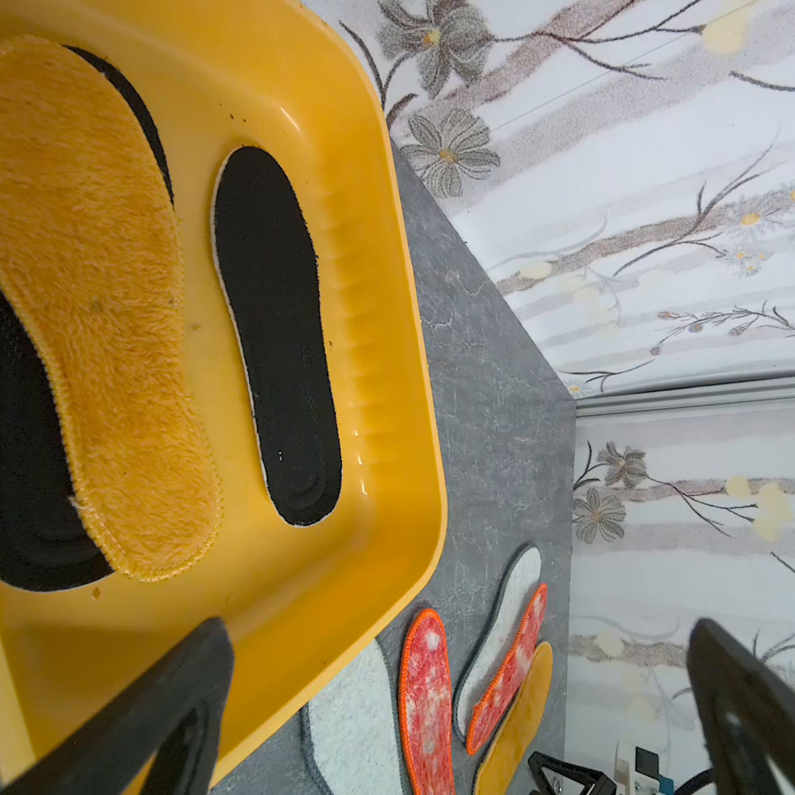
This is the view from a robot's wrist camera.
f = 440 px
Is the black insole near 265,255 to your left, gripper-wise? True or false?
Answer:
true
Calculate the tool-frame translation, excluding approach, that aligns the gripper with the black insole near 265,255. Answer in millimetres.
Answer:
Move 129 millimetres left and 33 millimetres up.
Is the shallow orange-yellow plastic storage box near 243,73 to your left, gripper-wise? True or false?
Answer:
true
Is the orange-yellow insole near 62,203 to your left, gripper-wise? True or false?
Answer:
true
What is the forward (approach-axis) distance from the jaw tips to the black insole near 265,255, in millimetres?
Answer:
Roughly 232 millimetres.
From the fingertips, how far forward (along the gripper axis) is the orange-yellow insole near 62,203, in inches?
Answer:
Around 5.6 inches forward.
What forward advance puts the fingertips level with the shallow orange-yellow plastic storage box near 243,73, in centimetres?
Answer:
Around 27.2 centimetres to go.
